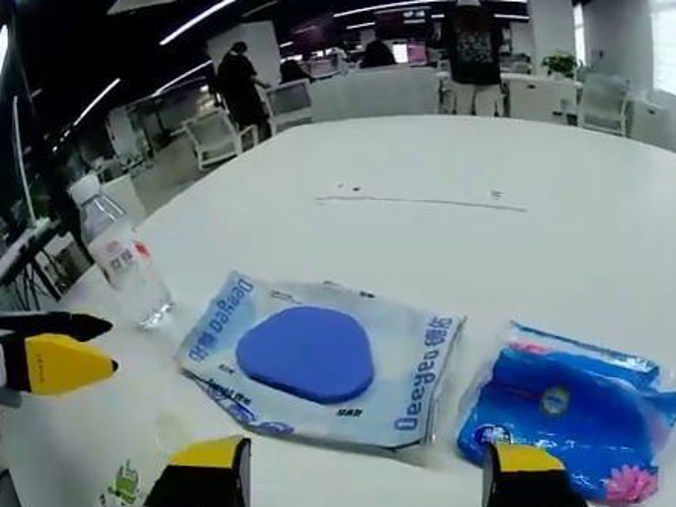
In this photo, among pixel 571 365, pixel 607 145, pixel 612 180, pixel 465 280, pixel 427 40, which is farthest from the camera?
pixel 427 40

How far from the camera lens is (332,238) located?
0.36m

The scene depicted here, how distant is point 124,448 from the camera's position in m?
0.18

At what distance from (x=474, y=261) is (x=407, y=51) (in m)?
3.30

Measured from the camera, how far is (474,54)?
1962 millimetres

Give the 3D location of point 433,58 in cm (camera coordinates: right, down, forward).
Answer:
(94.8, -214.1, 289.3)

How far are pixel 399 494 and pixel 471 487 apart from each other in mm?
39

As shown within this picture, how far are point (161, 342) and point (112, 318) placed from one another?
0.454 feet

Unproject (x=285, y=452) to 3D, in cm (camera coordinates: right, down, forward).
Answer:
(-3.4, 11.8, 16.4)

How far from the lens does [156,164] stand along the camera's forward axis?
422.7cm

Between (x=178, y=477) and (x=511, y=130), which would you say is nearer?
(x=178, y=477)

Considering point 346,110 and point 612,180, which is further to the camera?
point 346,110

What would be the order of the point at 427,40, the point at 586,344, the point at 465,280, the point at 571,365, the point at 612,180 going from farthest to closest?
1. the point at 427,40
2. the point at 612,180
3. the point at 465,280
4. the point at 586,344
5. the point at 571,365

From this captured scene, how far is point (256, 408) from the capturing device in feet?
0.62

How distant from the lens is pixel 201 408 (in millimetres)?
203

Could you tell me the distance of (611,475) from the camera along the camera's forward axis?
8.9cm

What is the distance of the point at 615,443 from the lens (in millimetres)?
100

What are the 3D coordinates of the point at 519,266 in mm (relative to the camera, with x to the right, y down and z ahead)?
(161, 7, 255)

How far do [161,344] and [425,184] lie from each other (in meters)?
0.39

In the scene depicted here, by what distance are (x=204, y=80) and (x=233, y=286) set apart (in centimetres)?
578.8

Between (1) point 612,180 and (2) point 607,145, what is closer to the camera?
(1) point 612,180

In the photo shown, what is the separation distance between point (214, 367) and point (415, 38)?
342.9cm

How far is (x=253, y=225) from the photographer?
44.2 centimetres
